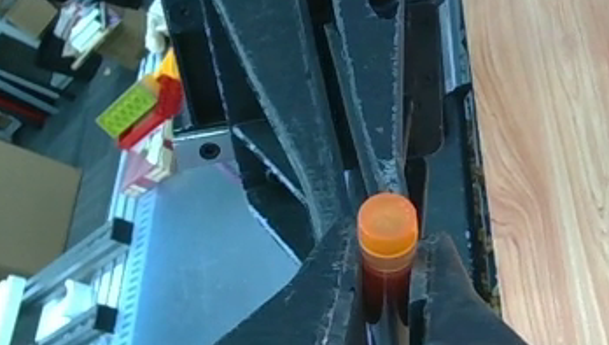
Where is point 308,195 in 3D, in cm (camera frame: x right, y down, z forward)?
(0.1, 0.5, 16.4)

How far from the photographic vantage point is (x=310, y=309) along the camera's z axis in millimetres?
99

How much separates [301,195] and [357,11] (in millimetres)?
46

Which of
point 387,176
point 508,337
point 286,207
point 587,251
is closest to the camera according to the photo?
point 508,337

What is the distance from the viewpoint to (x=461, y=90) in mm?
556

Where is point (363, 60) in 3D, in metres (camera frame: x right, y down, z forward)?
(0.014, -0.025, 0.169)

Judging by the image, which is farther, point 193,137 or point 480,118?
point 480,118

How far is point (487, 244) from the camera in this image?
48.9 cm

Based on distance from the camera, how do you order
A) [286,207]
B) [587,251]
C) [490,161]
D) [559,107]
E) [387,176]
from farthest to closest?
[490,161] > [559,107] > [587,251] > [286,207] > [387,176]

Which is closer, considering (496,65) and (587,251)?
(587,251)

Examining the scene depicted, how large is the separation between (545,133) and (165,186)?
0.551m

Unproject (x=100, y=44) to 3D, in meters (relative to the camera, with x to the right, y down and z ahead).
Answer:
(-0.925, -0.595, 3.646)

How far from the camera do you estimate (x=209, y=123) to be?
22.5cm

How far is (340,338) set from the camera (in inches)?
3.49

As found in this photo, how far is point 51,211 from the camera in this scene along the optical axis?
3.699 meters

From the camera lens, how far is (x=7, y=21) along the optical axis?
14.168 ft

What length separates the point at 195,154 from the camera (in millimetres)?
226

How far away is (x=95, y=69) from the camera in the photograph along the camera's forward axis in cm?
434.2

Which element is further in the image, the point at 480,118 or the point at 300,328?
the point at 480,118

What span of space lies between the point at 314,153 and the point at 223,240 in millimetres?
605

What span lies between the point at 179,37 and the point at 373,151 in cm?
7.2

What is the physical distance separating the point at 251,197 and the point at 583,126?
30.7 cm

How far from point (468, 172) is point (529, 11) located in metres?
0.129
